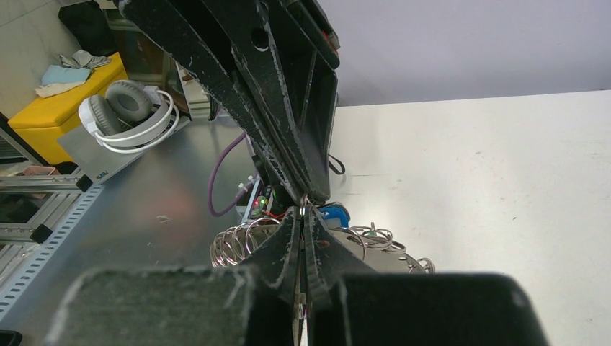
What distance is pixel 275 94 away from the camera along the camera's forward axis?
0.457 ft

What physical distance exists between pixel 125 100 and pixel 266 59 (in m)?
0.739

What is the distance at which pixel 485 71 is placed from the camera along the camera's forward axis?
640mm

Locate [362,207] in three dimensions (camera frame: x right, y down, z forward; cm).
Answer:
(8.7, 5.0, 48.3)

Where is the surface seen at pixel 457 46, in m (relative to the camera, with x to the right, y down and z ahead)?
(0.300, -0.257, 0.614)

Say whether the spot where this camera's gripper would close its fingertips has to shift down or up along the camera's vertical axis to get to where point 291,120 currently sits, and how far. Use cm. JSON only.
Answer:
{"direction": "up", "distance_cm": 4.4}

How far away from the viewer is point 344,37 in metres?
0.637

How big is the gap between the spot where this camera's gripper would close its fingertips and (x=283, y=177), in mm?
20

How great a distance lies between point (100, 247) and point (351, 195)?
436 millimetres

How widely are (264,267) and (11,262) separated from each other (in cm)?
70.1

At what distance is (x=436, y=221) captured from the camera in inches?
17.37

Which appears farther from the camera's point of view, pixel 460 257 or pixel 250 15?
pixel 460 257

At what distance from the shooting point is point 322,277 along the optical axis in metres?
0.069

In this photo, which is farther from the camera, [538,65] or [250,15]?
[538,65]

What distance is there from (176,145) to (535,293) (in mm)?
682

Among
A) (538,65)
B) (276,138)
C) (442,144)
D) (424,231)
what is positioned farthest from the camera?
(538,65)

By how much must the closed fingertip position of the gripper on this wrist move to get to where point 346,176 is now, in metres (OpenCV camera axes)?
(0.070, -0.015, 0.385)

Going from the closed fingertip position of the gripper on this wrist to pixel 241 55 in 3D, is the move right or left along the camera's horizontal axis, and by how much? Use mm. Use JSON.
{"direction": "left", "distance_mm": 26}

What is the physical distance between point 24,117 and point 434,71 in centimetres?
247.3

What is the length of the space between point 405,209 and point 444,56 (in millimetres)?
364

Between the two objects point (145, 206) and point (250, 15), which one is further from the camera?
point (145, 206)

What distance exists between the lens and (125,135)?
64.1 centimetres

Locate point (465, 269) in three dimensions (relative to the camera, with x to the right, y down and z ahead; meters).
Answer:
(0.200, 0.118, 0.388)

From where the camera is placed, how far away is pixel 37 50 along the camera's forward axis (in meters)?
2.144

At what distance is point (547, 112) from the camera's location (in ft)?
1.821

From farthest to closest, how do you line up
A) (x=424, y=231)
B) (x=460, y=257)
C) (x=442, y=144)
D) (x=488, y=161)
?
(x=442, y=144) → (x=488, y=161) → (x=424, y=231) → (x=460, y=257)

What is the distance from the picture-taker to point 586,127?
0.512 metres
